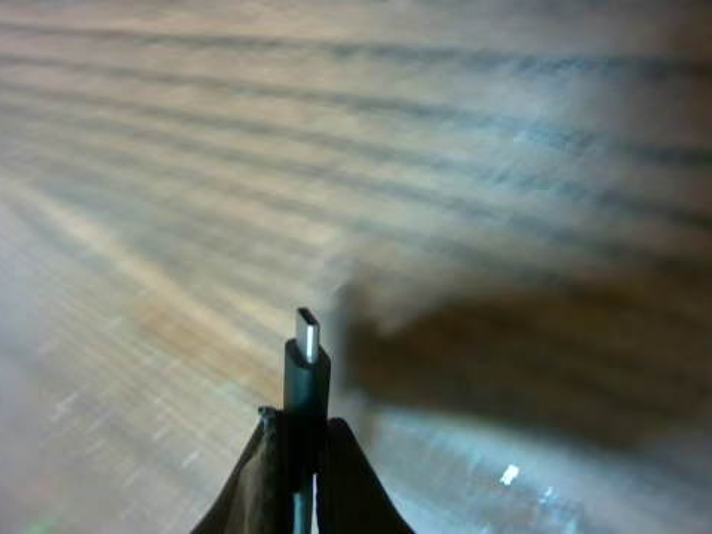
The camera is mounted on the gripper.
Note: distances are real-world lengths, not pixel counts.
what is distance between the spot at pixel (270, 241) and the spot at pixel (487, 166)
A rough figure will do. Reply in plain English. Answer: roughly 5 centimeters
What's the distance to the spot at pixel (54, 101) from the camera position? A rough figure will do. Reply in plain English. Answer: Depth: 12 centimeters.
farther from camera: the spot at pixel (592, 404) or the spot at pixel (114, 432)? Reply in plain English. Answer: Farther: the spot at pixel (114, 432)
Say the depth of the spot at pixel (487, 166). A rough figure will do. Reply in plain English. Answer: Somewhere near 8 centimeters.
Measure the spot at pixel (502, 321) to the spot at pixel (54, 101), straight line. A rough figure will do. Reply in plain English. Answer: Looks like 12 centimeters.
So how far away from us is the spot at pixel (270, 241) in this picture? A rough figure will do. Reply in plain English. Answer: I'd estimate 10 centimeters.
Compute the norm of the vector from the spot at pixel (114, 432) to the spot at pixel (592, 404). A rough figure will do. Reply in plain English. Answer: Estimated: 15 centimeters.
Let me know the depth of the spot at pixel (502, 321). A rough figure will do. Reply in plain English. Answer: Depth: 8 centimeters.
